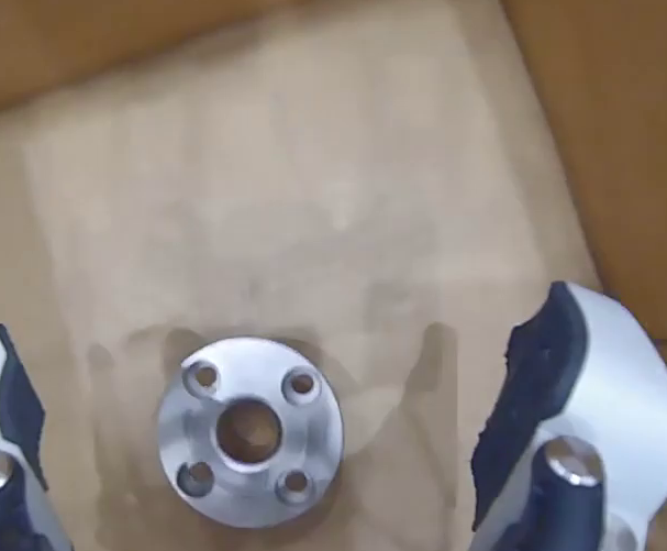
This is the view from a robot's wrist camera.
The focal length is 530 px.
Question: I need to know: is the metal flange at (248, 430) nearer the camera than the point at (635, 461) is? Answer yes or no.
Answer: No

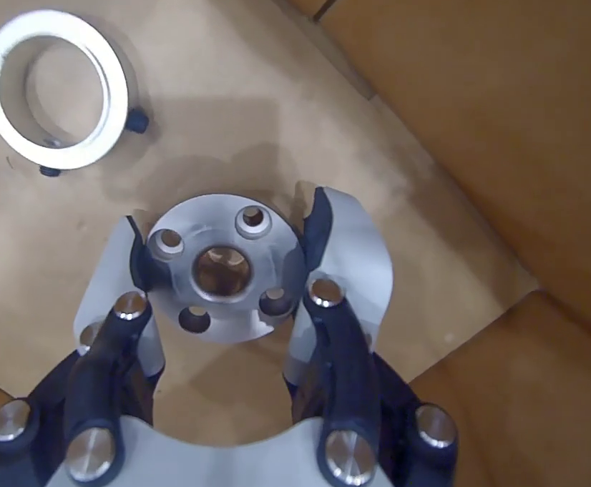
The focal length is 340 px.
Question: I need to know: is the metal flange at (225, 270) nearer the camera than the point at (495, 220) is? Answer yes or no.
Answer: Yes

